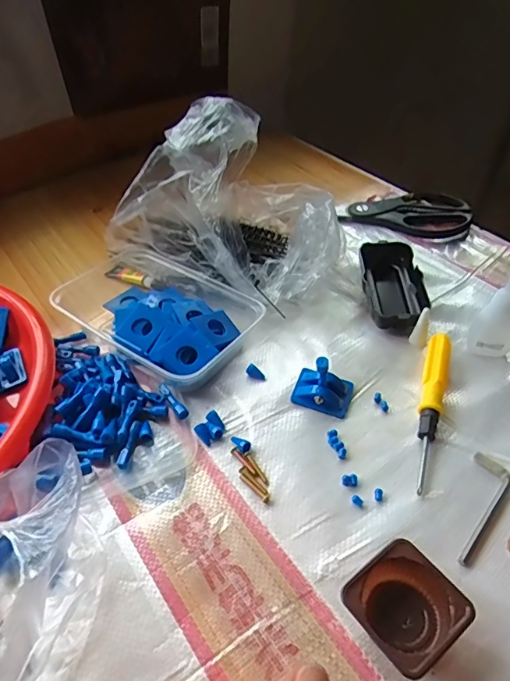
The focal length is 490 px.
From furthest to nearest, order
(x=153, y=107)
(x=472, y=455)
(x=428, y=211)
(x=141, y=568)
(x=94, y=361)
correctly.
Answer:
(x=153, y=107) → (x=428, y=211) → (x=94, y=361) → (x=472, y=455) → (x=141, y=568)

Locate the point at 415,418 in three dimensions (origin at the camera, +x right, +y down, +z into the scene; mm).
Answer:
(124, 61, 379)

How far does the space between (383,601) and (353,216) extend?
42.1 cm

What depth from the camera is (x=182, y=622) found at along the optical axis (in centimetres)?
28.4

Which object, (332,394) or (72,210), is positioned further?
(72,210)

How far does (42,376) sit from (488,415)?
353 mm

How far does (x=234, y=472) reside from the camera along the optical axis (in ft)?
1.151

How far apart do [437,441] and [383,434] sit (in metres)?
0.039

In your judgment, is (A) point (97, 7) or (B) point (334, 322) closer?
(B) point (334, 322)

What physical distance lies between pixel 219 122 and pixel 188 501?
1.070 ft

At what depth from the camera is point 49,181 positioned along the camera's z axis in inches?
27.71

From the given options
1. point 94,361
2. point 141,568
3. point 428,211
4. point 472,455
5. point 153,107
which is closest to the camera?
point 141,568

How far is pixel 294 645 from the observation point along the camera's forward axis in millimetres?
272

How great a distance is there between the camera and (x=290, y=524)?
323 mm

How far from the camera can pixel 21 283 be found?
52.7cm

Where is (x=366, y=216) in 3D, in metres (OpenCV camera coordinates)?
(0.132, -0.145, 0.576)

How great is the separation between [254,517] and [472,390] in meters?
0.209

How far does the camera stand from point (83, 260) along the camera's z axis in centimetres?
54.7

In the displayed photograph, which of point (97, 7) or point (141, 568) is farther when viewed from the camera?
point (97, 7)

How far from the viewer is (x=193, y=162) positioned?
1.543 ft

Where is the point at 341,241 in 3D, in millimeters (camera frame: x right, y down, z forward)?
(82, -93, 464)

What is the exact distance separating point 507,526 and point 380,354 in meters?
0.162

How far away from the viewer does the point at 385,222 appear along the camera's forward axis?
570 mm
